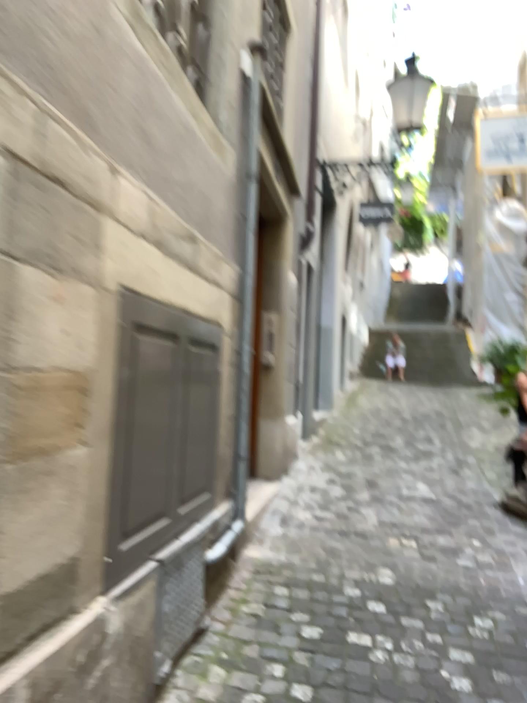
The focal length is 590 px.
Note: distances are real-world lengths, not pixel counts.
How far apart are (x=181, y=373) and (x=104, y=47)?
1155 mm

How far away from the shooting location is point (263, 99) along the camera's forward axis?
3.66m

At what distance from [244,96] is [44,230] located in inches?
89.6

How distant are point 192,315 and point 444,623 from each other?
68.3 inches

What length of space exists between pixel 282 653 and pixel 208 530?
0.61 m

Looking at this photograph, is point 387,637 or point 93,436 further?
point 387,637

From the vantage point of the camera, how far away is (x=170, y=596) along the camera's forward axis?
2113 mm

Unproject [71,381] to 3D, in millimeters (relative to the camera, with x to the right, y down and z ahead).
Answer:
(-473, 79, 1452)

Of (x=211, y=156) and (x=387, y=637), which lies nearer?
(x=387, y=637)

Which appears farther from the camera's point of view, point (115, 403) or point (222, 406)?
point (222, 406)

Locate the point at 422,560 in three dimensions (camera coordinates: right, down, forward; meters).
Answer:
(0.87, 1.16, 3.26)

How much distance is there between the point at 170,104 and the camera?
2.13 m

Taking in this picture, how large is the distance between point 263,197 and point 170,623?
3.27 m

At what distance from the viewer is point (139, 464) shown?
1907 mm

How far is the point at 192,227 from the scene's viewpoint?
7.91 ft

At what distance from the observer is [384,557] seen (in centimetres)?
327

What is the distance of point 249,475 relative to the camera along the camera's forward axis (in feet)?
15.2

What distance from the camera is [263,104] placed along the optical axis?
368 cm

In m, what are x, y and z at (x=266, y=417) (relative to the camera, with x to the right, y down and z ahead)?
(0.01, 0.54, 4.75)

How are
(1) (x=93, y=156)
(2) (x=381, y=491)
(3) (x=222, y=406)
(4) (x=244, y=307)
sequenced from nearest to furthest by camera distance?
(1) (x=93, y=156) < (3) (x=222, y=406) < (4) (x=244, y=307) < (2) (x=381, y=491)

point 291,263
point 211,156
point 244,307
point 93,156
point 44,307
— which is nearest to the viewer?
point 44,307

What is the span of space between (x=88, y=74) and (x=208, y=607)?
7.14ft

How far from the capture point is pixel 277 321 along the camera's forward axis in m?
4.89
